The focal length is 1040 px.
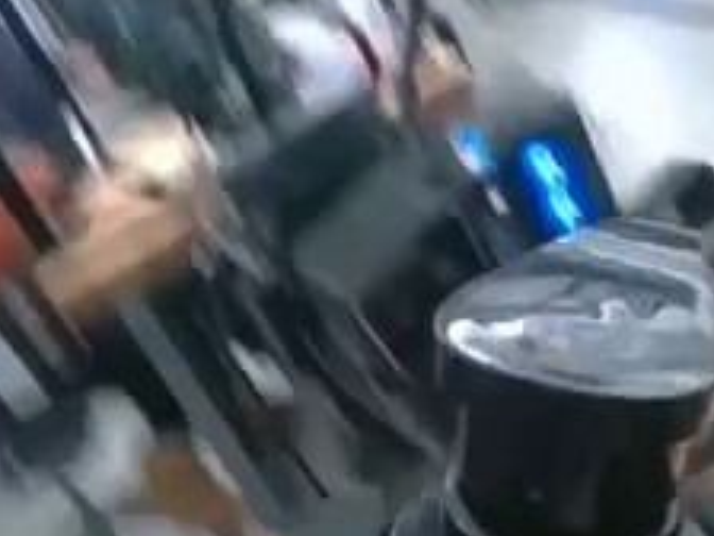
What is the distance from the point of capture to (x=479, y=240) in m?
0.32

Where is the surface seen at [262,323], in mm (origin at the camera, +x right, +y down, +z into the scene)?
(-34, 22, 390)

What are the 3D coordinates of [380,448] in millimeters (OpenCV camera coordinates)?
(9, 64, 361)

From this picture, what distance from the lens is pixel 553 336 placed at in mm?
81

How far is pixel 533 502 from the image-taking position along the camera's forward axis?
0.258 feet

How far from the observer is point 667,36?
13.791 feet

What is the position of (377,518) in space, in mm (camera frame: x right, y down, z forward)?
(2, 23, 95)

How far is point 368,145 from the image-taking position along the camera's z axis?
0.36m

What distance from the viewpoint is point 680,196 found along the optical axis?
0.32m

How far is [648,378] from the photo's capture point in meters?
0.07

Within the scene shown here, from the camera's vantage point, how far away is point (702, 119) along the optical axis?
129.68 inches

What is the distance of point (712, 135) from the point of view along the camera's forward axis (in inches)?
124.07
